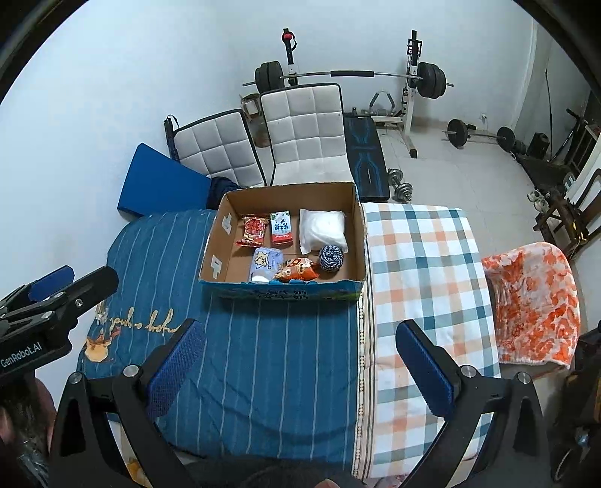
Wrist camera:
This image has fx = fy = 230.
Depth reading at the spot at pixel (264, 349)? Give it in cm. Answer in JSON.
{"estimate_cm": 47.4}

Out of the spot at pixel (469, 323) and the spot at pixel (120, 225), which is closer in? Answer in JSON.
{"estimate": "spot at pixel (469, 323)"}

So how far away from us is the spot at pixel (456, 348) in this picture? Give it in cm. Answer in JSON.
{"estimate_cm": 39.6}

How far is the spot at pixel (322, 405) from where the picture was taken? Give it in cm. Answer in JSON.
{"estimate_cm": 39.9}

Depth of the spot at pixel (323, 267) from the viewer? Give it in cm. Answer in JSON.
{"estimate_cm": 50.2}

